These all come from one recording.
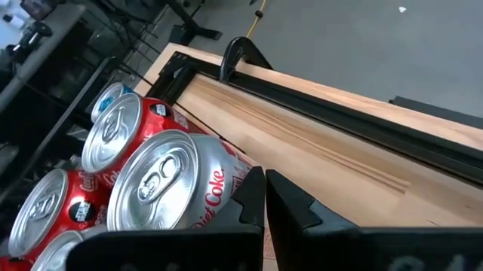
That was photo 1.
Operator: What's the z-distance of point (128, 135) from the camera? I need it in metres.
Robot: 0.14m
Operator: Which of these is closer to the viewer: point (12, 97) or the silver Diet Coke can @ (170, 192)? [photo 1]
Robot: the silver Diet Coke can @ (170, 192)
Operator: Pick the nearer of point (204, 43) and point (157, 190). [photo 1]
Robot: point (157, 190)
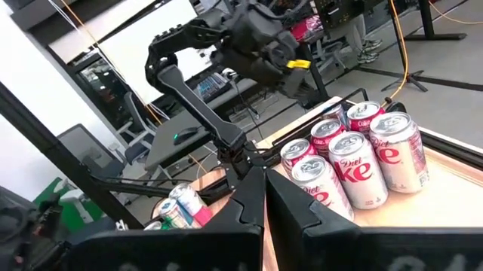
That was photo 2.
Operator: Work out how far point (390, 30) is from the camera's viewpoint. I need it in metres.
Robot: 3.43m
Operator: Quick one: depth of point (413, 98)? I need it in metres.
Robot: 2.03m
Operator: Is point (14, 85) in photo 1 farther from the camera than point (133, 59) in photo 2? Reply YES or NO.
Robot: NO
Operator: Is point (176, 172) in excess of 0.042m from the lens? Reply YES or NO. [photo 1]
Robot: YES
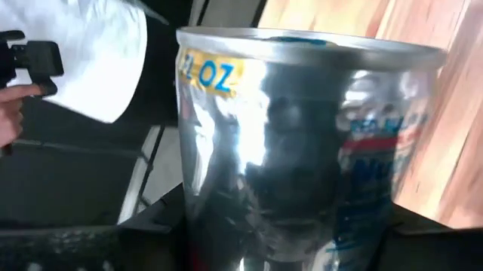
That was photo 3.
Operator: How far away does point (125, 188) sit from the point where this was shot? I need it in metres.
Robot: 1.96m
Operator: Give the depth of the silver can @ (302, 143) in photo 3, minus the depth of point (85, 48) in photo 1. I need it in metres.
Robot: -0.63m
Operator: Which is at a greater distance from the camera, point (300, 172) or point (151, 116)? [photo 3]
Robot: point (151, 116)
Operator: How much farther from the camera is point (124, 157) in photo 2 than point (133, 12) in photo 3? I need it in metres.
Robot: 2.43m
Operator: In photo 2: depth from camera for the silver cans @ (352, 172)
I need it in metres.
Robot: 0.36m
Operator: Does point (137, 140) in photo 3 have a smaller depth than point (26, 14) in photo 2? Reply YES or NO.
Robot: YES
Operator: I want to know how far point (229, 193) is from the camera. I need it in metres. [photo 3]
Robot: 0.06m
